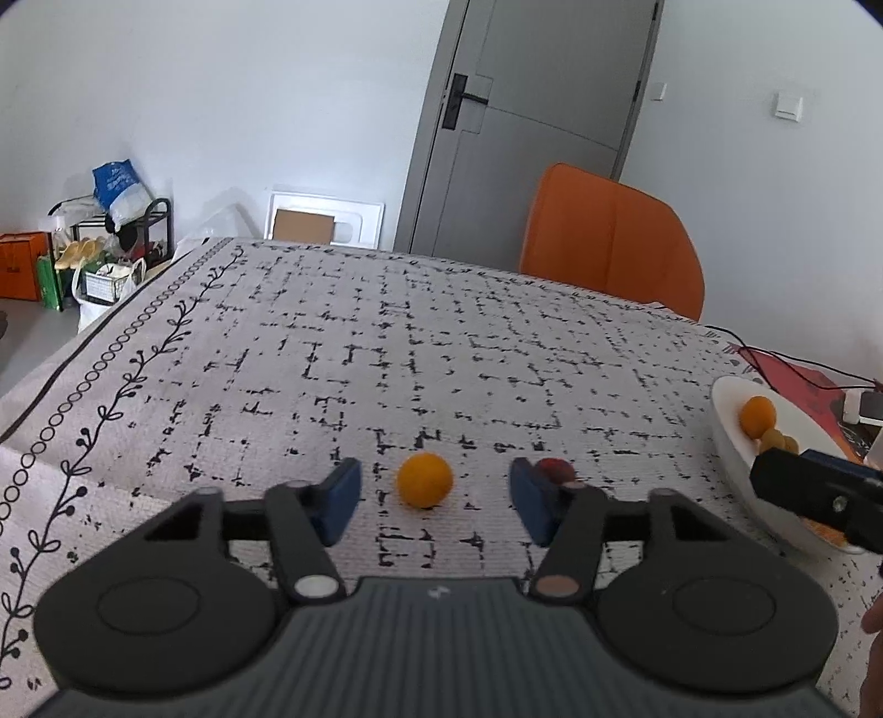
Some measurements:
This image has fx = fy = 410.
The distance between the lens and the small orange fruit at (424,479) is 6.9 inches.
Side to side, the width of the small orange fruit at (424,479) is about 1.0 inches.
